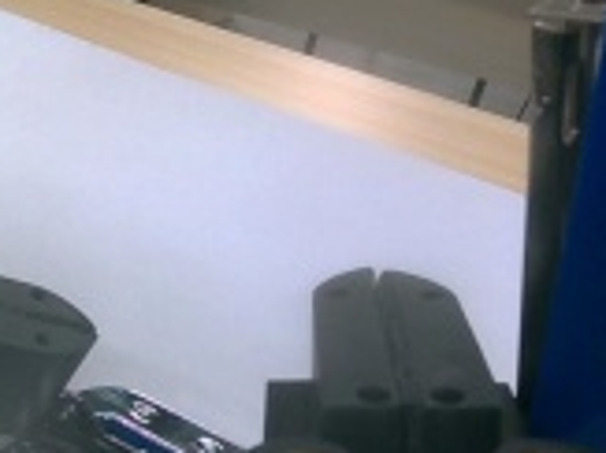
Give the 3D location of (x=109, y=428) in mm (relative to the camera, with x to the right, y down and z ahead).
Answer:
(-40, 42, 163)

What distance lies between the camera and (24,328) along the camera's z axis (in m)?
0.136

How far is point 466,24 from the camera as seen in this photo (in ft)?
4.475

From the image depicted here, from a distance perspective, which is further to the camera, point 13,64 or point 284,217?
point 13,64

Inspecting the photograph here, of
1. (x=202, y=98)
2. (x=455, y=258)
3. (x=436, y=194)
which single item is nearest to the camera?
(x=455, y=258)

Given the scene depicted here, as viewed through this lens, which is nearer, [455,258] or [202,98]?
[455,258]

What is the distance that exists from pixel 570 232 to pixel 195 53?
36.7 centimetres

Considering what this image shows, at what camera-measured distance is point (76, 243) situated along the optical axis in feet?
0.804

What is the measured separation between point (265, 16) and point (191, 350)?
138.4 centimetres

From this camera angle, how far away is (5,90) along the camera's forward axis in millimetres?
321

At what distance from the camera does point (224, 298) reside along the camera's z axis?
23.0 cm

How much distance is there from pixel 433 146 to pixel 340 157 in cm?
7.4

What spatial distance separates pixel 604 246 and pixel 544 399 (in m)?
0.016

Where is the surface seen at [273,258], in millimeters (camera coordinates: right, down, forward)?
(-9, 10, 247)

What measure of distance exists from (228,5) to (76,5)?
3.715 ft

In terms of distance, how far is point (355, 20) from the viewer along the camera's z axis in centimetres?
145.4

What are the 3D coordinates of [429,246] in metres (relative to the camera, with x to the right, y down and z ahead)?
(0.040, 0.007, 0.259)

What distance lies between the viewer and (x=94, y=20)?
0.442 meters

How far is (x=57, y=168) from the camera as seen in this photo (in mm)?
279

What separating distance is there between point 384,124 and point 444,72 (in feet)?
3.588

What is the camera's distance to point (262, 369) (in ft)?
0.682

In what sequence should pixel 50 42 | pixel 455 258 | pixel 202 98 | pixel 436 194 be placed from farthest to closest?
1. pixel 50 42
2. pixel 202 98
3. pixel 436 194
4. pixel 455 258

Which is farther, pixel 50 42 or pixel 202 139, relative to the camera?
pixel 50 42
